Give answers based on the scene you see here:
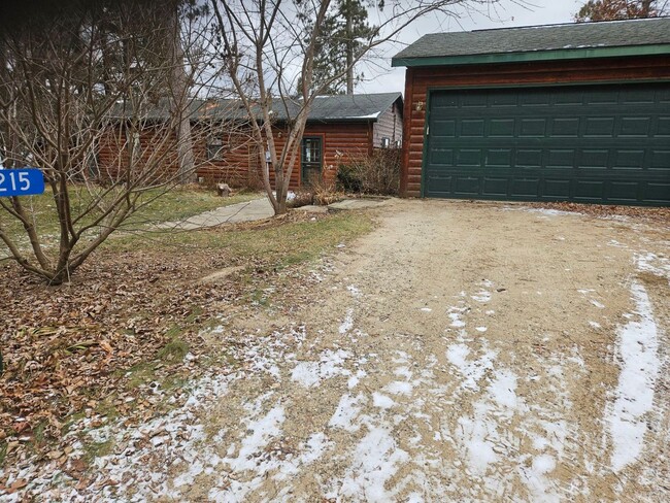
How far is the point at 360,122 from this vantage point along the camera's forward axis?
1519 centimetres

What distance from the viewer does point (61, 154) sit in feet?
11.2

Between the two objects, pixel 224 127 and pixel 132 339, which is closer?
pixel 132 339

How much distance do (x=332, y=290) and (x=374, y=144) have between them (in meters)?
12.9

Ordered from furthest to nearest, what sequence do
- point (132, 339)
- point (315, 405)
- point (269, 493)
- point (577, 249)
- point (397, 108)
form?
point (397, 108)
point (577, 249)
point (132, 339)
point (315, 405)
point (269, 493)

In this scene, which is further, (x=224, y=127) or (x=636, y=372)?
(x=224, y=127)

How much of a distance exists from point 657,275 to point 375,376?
3.34 meters

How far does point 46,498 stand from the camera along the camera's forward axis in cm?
194

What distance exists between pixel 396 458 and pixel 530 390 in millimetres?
972

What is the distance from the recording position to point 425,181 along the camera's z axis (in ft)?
32.2

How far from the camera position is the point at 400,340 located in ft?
10.4

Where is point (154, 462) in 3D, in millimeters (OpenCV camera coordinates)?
(-872, 1016, 2121)

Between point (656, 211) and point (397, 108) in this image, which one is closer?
point (656, 211)

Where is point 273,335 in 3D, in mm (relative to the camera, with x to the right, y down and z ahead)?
(-457, 625, 3277)

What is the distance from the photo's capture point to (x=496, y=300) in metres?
3.79

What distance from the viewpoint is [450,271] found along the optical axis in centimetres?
458

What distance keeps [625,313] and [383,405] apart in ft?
7.40

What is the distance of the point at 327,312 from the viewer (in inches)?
144

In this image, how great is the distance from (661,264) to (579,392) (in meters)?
3.06

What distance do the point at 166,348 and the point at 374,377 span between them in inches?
57.8

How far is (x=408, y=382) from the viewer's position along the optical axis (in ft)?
8.77

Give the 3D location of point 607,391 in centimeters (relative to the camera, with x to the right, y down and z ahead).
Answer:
(156, 80, 252)

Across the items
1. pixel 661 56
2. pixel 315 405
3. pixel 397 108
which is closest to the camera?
pixel 315 405
